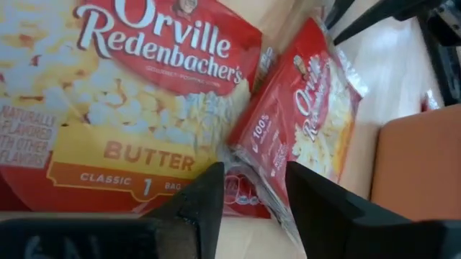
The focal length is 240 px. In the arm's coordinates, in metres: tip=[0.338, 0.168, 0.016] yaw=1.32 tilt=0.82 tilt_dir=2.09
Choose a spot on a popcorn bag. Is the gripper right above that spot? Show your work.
Popcorn bag: pixel (128, 73)
Going straight down, the gripper lands at: (242, 169)
Gap right in the image ≈ -0.054 m
Gap up in the image ≈ 0.039 m
Image right, in the arm's axes = (cos(yaw), sin(yaw)) = (cos(1.32), sin(1.32)) = (0.248, 0.969)
Image up, in the arm's axes = (-sin(yaw), cos(yaw)) = (-0.969, 0.248)
Move = gap right * image right + gap up * image up = -0.054 * (0.248, 0.969) + 0.039 * (-0.969, 0.248) = (-0.051, -0.043) m
Goal = tip + move = (0.338, 0.168) + (-0.051, -0.043) = (0.287, 0.125) m
Length of the move = sqrt((-0.051)^2 + (-0.043)^2) = 0.067 m
Lined up (within 0.02 m)? 0.067 >= 0.02, so no
